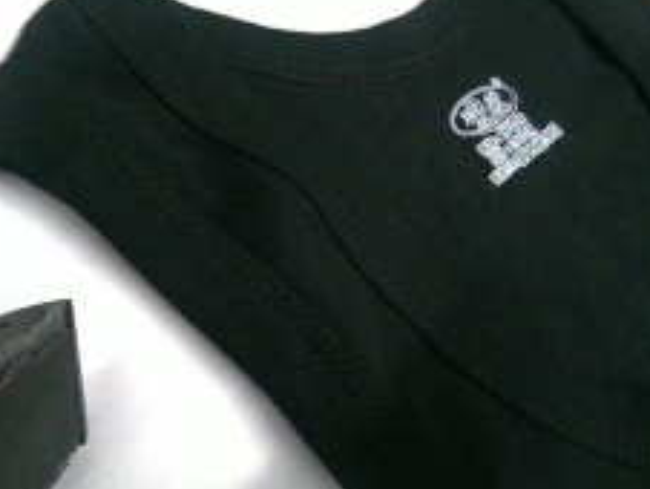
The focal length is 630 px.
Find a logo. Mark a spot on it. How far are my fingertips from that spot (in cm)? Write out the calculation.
Where the fingertips would meet: pixel (387, 317), depth ≈ 11.2 cm
Logo: pixel (484, 116), depth ≈ 15.6 cm
Ahead = object depth - fingertip depth = 15.6 - 11.2 = 4.4 cm
Right of the fingertips ≈ 2.9 cm
Down from the fingertips ≈ -4.8 cm
Total distance = √(ahead² + right² + down²) = √(4.4² + 2.9² + (-4.8)²) = 7.1 cm
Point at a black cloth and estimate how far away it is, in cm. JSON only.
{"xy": [458, 317], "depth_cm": 13.1}
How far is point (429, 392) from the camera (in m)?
0.12
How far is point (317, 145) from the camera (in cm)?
13.7
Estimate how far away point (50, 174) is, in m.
0.12
